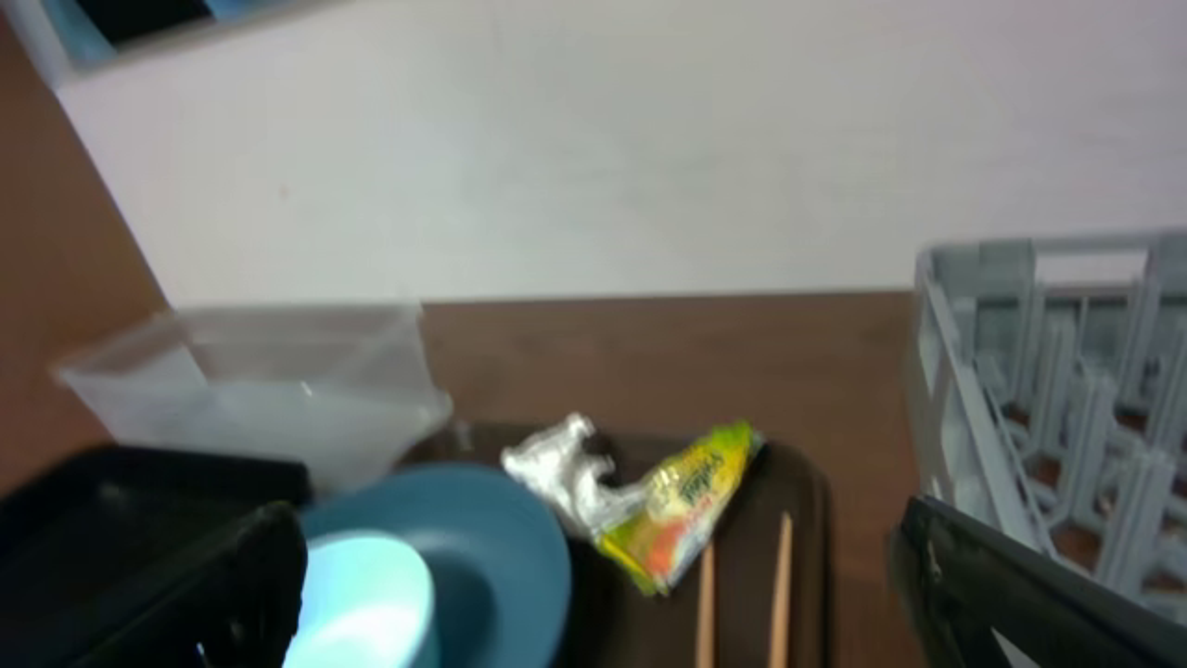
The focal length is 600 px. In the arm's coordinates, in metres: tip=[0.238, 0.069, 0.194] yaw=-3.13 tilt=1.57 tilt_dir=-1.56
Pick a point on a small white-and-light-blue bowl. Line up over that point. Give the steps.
Small white-and-light-blue bowl: at (364, 629)
Spot straight below the gripper: below the picture
Error right in the picture: about -0.165 m
Error up in the picture: about 0.155 m
Picture right, in the arm's axes = (cos(yaw), sin(yaw)) = (cos(-3.13), sin(-3.13)) = (-1.000, -0.012)
Picture up, in the arm's axes = (-sin(yaw), cos(yaw)) = (0.012, -1.000)
Move = error right * picture right + error up * picture up = -0.165 * (-1.000, -0.012) + 0.155 * (0.012, -1.000) = (0.167, -0.153) m
Goal = tip + move = (0.238, 0.069) + (0.167, -0.153) = (0.405, -0.084) m
Distance to move = sqrt(0.167^2 + (-0.153)^2) = 0.226 m
Lined up before moving (within 0.02 m)? 0.226 >= 0.02, so no
